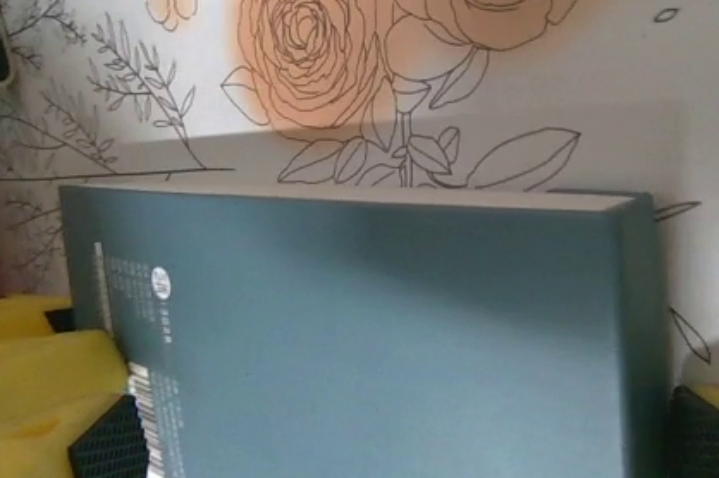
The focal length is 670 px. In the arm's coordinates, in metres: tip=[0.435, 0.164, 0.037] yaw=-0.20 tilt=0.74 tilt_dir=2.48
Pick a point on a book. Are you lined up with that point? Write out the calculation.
Book: pixel (389, 382)
Spot straight below the gripper: (434, 403)
Gap right in the image ~ -0.008 m
Gap up in the image ~ 0.001 m
Image right, in the arm's axes = (cos(yaw), sin(yaw)) = (cos(-0.20), sin(-0.20)) = (0.980, -0.199)
Image up, in the arm's axes = (-sin(yaw), cos(yaw)) = (0.199, 0.980)
Move = gap right * image right + gap up * image up = -0.008 * (0.980, -0.199) + 0.001 * (0.199, 0.980) = (-0.008, 0.003) m
Target = tip + move = (0.435, 0.164) + (-0.008, 0.003) = (0.427, 0.167) m
Length of the move = sqrt((-0.008)**2 + 0.003**2) = 0.009 m
Lined up (within 0.02 m)? 0.009 < 0.02, so yes
